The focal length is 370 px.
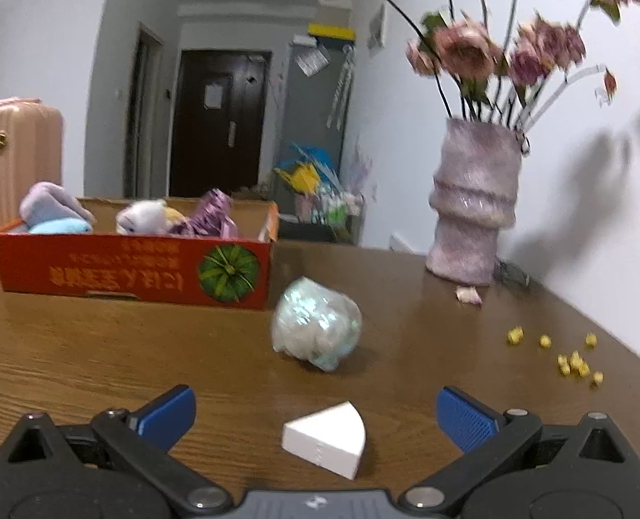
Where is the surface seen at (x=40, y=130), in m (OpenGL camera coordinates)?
(-0.444, 0.224, -0.447)

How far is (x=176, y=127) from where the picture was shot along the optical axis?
171.59 inches

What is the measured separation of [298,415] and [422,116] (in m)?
1.32

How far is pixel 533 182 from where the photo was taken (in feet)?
2.13

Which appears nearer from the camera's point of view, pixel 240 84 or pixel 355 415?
pixel 355 415

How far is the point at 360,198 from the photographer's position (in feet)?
6.82

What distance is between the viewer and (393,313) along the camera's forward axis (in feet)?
1.29

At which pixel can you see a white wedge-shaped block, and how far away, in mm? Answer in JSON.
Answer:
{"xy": [327, 439], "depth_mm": 176}

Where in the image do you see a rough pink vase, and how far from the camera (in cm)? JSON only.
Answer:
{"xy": [474, 213], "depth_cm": 48.3}

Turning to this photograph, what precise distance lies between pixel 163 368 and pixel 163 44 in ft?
14.63

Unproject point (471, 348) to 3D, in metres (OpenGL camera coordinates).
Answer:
(0.148, -0.084, -0.334)

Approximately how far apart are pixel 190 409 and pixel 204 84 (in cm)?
494.2

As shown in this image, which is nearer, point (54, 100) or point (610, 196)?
point (610, 196)

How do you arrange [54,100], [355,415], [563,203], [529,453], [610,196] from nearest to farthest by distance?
[529,453], [355,415], [610,196], [563,203], [54,100]

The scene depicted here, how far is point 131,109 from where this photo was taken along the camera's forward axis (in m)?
3.21

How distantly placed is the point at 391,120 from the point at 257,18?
3447 millimetres

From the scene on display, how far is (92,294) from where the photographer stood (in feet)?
1.09

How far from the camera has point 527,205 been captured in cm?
67.0

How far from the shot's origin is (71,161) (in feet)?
7.52
